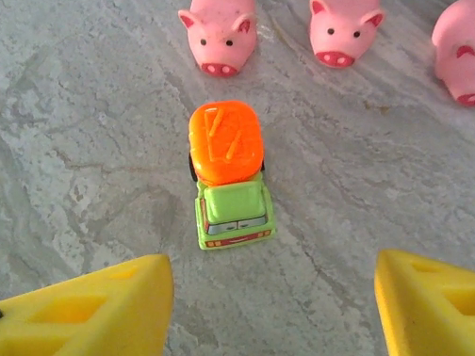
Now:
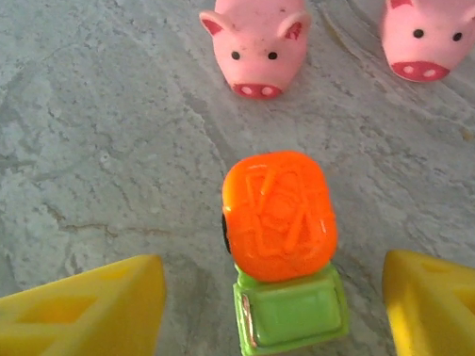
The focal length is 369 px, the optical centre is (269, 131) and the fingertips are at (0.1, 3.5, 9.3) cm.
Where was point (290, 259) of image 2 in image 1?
[229, 164]
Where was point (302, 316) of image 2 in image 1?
[237, 204]
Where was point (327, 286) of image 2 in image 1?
[254, 185]
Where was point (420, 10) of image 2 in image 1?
[331, 15]
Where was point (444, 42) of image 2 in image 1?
[348, 38]
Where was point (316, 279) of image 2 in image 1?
[247, 181]
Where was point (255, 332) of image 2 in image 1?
[207, 218]
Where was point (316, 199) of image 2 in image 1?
[249, 129]
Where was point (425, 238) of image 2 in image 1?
[334, 175]
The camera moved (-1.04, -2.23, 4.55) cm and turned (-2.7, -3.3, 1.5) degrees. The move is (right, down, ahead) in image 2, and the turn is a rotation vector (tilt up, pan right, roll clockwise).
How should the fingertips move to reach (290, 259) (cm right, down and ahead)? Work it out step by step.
Same point in image 1: (229, 164)
Lens distortion: small
Corrected for the turn = (229, 164) rotated by (2.7, 3.3, -1.5) degrees = (251, 147)
Parallax in y = 147 - 259 = -112 px
Pixels from centre = 147 - 131 = 16 px
Depth = (focal length * move down - pixels from centre * move ahead) / parallax = (369 * (-2.23) - 16 * 4.55) / (-112) = (-822.87 - 72.8) / (-112) = -895.67 / (-112) = 8.0 cm
Right of the camera = (x - centre x) * depth / focal length = (290 - 269) * 8.0 / 369 = 0.5 cm
Down from the camera = (y - centre y) * depth / focal length = (259 - 131) * 8.0 / 369 = 2.8 cm
Offset = (right, down, depth) - fingertips = (0.5, 2.8, 8.0) - (0.1, 3.5, 9.3) = (0.4, -0.7, -1.3) cm
Would closing now pinch that exact spot? maybe
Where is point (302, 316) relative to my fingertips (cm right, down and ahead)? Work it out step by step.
Same point in image 1: (237, 204)
Lens distortion: small
Corrected for the turn = (237, 204) rotated by (2.7, 3.3, -1.5) degrees = (260, 186)
Parallax in y = 186 - 316 = -130 px
Pixels from centre = 186 - 131 = 55 px
Depth = (focal length * move down - pixels from centre * move ahead) / parallax = (369 * (-2.23) - 55 * 4.55) / (-130) = (-822.87 - 250.25) / (-130) = -1073.12 / (-130) = 8.3 cm
Right of the camera = (x - centre x) * depth / focal length = (302 - 269) * 8.3 / 369 = 0.7 cm
Down from the camera = (y - centre y) * depth / focal length = (316 - 131) * 8.3 / 369 = 4.2 cm
Offset = (right, down, depth) - fingertips = (0.7, 4.2, 8.3) - (0.1, 3.5, 9.3) = (0.6, 0.7, -1.0) cm
Would closing now pinch that exact spot? yes
